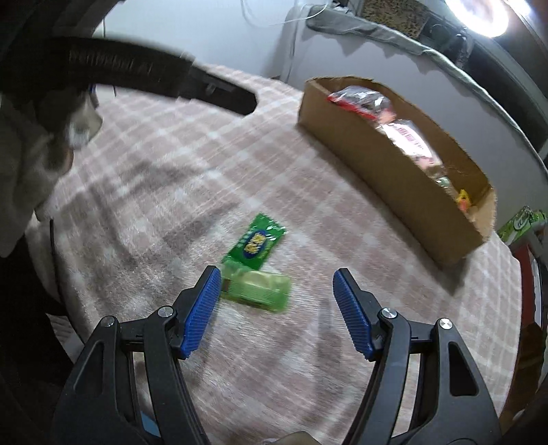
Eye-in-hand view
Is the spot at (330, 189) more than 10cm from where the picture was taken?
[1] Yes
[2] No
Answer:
1
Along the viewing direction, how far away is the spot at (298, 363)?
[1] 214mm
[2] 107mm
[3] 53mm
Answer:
2
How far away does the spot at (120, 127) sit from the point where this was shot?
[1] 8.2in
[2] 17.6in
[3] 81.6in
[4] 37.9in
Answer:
1
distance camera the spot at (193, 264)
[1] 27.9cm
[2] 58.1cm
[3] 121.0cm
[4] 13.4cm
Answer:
4
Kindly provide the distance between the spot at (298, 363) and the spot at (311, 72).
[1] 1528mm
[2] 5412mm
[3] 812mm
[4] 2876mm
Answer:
3
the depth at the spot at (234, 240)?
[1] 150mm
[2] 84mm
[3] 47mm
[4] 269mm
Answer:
1
